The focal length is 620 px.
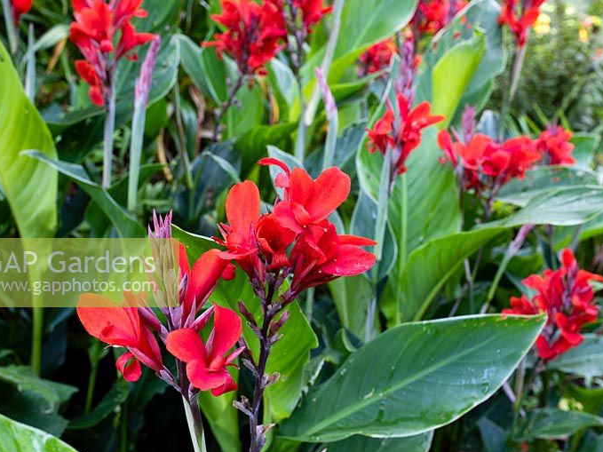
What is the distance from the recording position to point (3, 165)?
997mm

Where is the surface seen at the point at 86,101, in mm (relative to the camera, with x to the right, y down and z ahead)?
(-479, -278, 1401)

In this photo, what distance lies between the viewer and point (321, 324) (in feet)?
3.64

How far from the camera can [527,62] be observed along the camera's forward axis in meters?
4.43

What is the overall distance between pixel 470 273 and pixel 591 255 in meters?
1.00

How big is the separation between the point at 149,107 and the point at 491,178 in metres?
0.71

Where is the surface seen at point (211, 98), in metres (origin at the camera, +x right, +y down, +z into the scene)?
(-0.23, -0.32, 1.57)

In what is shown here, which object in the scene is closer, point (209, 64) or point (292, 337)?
point (292, 337)

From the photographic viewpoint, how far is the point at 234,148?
1238 millimetres

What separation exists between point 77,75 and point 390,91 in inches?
48.0

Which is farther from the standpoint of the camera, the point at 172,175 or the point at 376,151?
the point at 172,175

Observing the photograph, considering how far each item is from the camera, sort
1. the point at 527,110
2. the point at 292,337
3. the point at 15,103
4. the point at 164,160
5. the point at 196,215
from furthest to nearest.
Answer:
1. the point at 527,110
2. the point at 164,160
3. the point at 196,215
4. the point at 15,103
5. the point at 292,337

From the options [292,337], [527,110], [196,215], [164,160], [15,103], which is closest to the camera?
[292,337]

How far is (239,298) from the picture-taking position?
716 millimetres

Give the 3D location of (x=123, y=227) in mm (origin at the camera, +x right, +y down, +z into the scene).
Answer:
(-266, 3, 941)

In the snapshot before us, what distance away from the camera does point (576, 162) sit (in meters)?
1.51

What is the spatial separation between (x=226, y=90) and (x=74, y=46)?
104cm

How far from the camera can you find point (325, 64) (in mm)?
1139

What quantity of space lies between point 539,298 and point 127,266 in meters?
0.62

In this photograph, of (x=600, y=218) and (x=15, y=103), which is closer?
(x=15, y=103)

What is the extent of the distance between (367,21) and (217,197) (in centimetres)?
53

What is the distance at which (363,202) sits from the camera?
1.08m

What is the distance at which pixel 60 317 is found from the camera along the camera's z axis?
1.11 m
